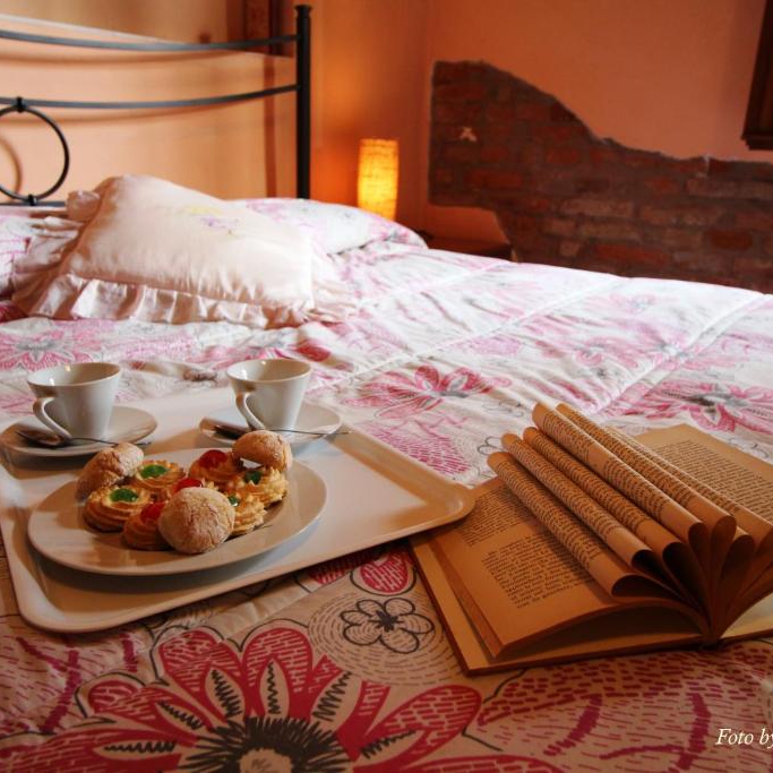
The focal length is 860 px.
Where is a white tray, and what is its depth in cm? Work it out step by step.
Position in the image: (342, 525)
Edge pixels: (5, 546), (464, 487)
Size in pixels = sqrt((464 - 5)^2 + (546 - 487)^2) = 463 px
True size: about 30.6 cm
Distance = focal length * true size / size in pixels = 860 * 30.6 / 463 = 56.8 cm
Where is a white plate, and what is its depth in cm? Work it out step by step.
Position in the image: (120, 559)
Edge pixels: (33, 544), (318, 515)
Size in pixels = sqrt((318 - 33)^2 + (544 - 515)^2) = 286 px
True size: about 16.7 cm
Distance = focal length * true size / size in pixels = 860 * 16.7 / 286 = 50.2 cm
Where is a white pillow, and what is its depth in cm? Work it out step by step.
Position in the image: (173, 260)
Edge pixels: (29, 251), (337, 291)
Size in pixels = sqrt((337 - 29)^2 + (291 - 251)^2) = 311 px
True size: about 43.7 cm
Distance = focal length * true size / size in pixels = 860 * 43.7 / 311 = 120.8 cm
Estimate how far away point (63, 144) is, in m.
1.58
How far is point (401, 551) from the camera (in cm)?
55.4
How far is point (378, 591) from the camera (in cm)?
51.3
